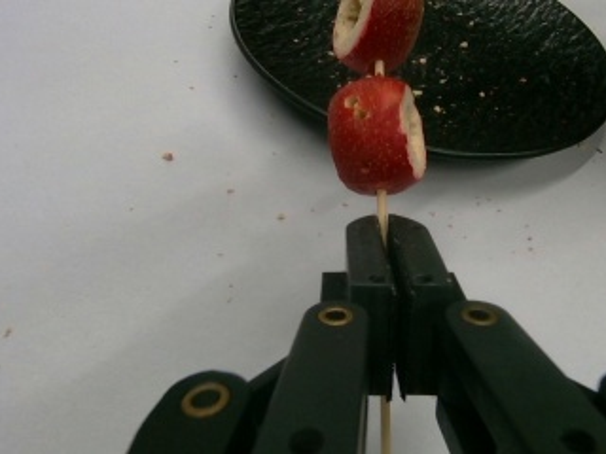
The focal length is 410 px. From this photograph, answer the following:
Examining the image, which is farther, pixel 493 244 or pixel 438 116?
pixel 438 116

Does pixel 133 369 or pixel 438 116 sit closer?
pixel 133 369

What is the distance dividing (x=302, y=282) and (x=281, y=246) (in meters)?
0.02

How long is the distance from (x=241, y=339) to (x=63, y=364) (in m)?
0.05

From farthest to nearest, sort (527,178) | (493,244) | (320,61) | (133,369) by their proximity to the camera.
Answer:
(320,61) > (527,178) > (493,244) > (133,369)

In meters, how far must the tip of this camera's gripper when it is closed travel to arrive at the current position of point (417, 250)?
0.03

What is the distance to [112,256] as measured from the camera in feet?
0.49

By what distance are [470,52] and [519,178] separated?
9.1 cm

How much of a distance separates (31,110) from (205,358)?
0.463 ft

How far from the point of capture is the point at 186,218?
161mm

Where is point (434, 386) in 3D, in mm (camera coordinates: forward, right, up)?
(77, 26, -31)

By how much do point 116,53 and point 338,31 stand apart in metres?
0.16

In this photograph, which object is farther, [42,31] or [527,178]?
[42,31]

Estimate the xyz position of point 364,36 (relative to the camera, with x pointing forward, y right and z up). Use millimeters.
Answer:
(97, 15, 46)

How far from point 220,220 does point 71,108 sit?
94 millimetres

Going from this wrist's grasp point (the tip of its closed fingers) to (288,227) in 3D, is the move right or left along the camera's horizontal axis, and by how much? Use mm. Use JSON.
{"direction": "left", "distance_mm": 25}

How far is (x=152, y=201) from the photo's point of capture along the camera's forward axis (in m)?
0.17

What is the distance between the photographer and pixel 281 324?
0.14 metres

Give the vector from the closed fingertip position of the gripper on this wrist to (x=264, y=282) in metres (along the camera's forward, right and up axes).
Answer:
(0.035, -0.034, -0.012)

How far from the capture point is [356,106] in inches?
3.55

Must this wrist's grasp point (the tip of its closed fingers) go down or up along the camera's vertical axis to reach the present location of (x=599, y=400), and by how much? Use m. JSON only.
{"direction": "down", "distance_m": 0.017}

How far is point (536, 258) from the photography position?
0.16 meters

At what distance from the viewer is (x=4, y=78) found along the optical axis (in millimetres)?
203

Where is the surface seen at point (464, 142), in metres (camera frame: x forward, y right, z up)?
(0.165, 0.068, 0.035)

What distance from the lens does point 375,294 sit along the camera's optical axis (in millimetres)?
77

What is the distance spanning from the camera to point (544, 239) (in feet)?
0.54

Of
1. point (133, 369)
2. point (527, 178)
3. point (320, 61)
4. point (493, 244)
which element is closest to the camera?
point (133, 369)
